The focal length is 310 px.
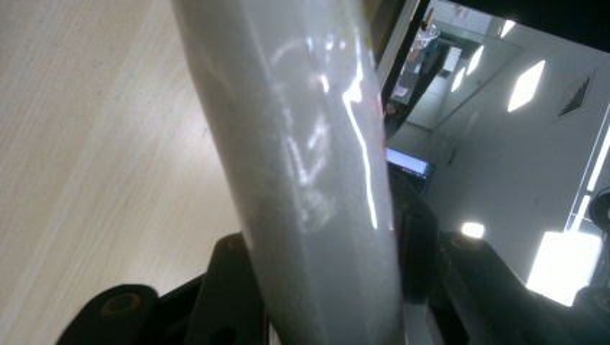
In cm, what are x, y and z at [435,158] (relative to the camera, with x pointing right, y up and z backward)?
(152.5, 15.9, -364.4)

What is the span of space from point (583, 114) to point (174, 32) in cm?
355.6

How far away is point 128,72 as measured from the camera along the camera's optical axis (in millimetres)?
202

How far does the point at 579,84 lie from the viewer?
284.5 centimetres

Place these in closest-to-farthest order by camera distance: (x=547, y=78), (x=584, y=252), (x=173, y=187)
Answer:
1. (x=173, y=187)
2. (x=584, y=252)
3. (x=547, y=78)

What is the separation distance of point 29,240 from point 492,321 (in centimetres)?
22.8

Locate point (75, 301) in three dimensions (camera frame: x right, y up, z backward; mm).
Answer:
(-174, -98, -235)

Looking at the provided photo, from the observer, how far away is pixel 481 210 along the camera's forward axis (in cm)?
344.3

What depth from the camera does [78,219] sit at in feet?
0.679

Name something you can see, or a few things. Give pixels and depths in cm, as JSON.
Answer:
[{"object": "bag", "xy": [310, 166], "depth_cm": 5.1}, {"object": "table", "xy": [87, 144], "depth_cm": 19.2}]

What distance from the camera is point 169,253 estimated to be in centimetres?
35.4

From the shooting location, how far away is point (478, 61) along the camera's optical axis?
3512mm

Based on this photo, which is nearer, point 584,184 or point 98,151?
point 98,151

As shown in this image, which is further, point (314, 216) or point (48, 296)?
point (48, 296)

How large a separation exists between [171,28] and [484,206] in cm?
393.0

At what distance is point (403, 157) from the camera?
3.527m

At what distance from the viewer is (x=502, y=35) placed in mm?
3414

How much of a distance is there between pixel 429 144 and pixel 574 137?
1283 millimetres
